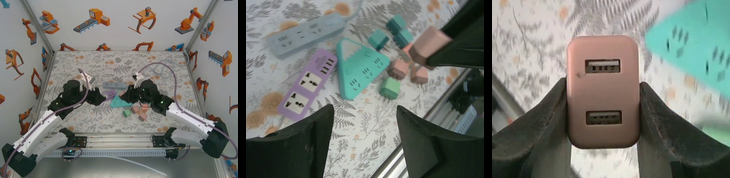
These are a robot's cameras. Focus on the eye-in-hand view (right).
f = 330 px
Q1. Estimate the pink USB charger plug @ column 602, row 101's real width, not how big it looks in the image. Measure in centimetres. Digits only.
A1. 2.6

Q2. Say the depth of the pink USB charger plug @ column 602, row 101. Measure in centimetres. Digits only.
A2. 11.7

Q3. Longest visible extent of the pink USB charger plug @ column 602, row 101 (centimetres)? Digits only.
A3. 4.0

